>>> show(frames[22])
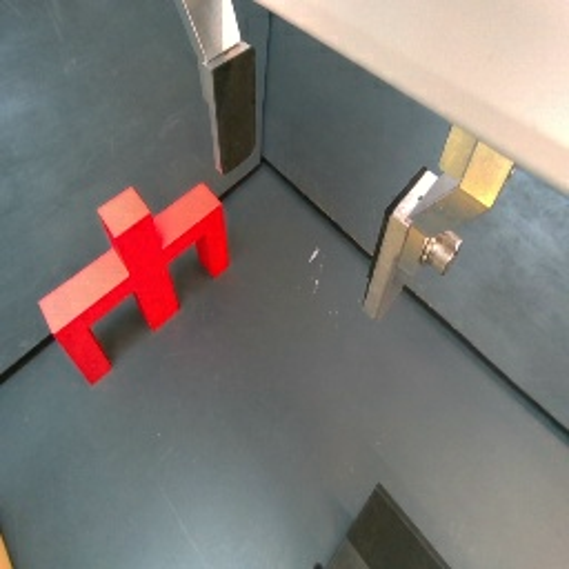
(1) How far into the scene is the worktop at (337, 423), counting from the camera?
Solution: Roughly 29.5 cm.
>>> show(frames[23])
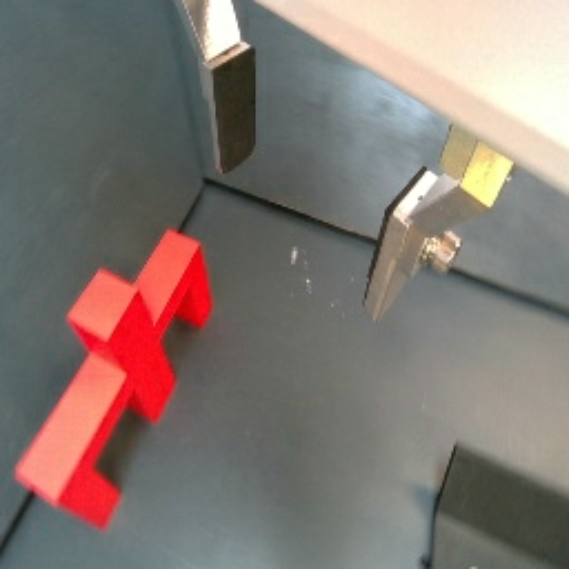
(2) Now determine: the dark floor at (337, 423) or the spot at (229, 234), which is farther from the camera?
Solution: That's the spot at (229, 234).
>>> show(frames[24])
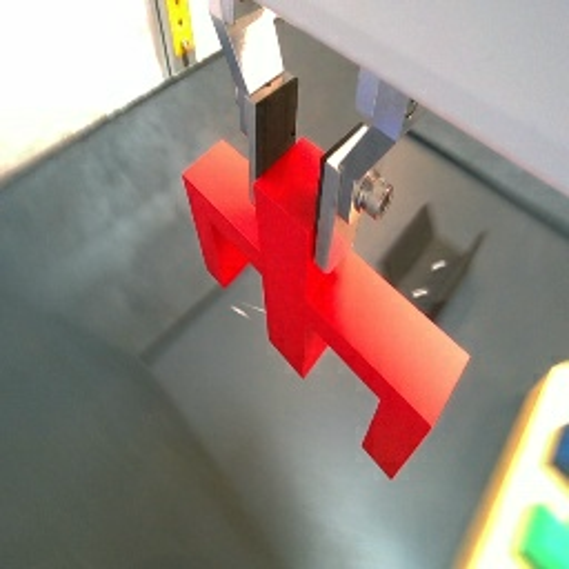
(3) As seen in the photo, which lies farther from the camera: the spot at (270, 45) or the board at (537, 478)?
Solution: I'd go with the board at (537, 478).
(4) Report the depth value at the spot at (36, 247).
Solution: Approximately 37.6 cm.
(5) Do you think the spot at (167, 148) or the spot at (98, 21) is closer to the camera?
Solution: It looks like the spot at (167, 148) is nearer.
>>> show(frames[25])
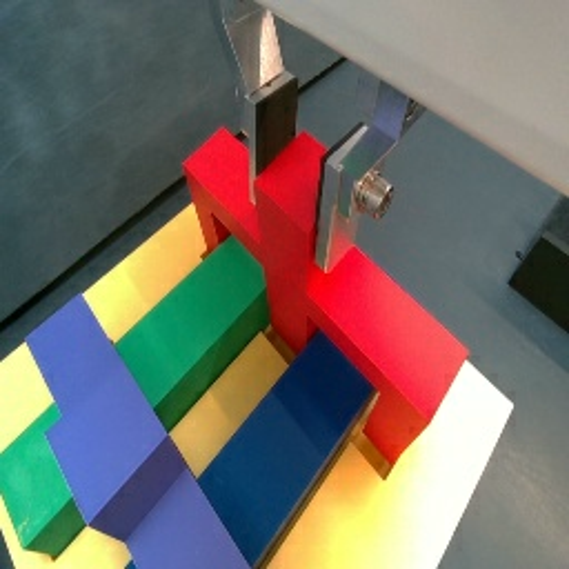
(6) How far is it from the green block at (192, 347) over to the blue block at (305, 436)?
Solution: Just about 6.8 cm.
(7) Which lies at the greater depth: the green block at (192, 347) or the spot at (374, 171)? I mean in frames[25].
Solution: The green block at (192, 347) is farther.
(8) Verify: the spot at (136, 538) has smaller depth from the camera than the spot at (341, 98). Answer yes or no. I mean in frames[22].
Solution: Yes
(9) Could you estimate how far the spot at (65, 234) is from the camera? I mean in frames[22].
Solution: It's 32.7 cm away.
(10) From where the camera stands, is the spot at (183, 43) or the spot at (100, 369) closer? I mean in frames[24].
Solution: It looks like the spot at (100, 369) is nearer.
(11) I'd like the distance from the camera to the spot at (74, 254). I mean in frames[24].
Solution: Looks like 39.4 cm.
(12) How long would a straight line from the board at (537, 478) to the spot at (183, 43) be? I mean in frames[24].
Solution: It's about 83.2 cm.
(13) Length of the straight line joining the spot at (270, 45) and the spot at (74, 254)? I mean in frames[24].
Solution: roughly 35.5 cm
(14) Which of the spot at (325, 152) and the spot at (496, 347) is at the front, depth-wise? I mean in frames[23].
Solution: the spot at (496, 347)
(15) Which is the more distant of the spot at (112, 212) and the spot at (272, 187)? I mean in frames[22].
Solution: Probably the spot at (272, 187).
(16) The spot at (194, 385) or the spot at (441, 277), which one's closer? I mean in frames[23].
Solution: The spot at (194, 385) is closest.
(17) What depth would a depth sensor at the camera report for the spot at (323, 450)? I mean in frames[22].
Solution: It's roughly 28.4 cm from the lens.
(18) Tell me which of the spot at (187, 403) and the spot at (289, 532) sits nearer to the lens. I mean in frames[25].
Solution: Pretty sure it's the spot at (289, 532).
